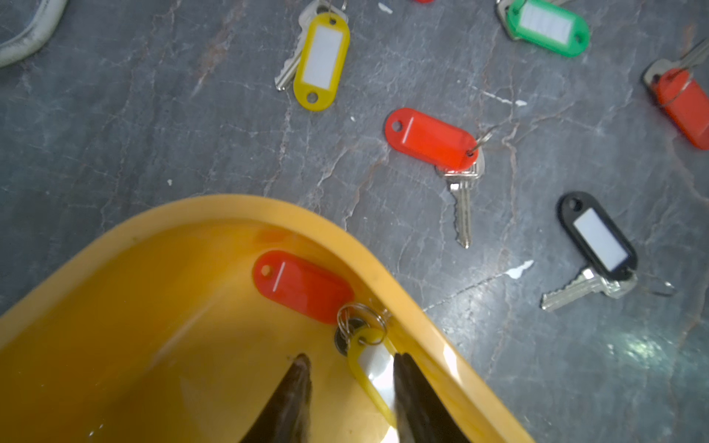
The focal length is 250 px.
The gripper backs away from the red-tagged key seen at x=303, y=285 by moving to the right.
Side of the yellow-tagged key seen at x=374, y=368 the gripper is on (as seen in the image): left
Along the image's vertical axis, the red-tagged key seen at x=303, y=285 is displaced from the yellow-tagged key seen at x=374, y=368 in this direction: up.
